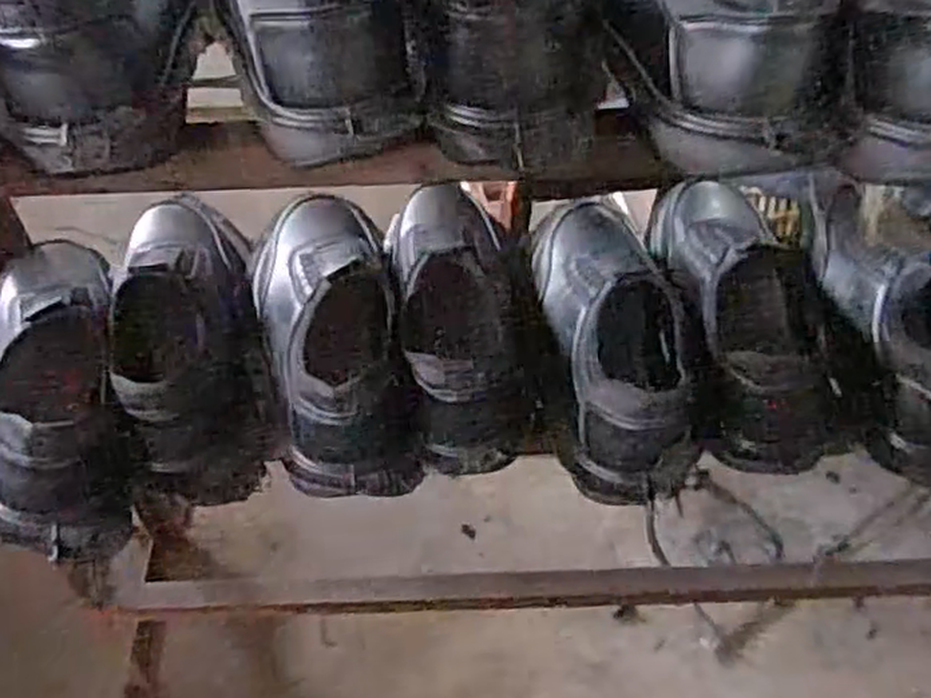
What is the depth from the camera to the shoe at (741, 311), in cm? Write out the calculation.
Edge pixels: (706, 181), (794, 474)
Physical size across the view ~ 23.3 cm
Size in pixels = sqrt((794 - 706)**2 + (474 - 181)**2) = 306 px
Focal length ~ 880 px
Distance = focal length * physical size / size in pixels = 880 * 23.3 / 306 = 67.0 cm
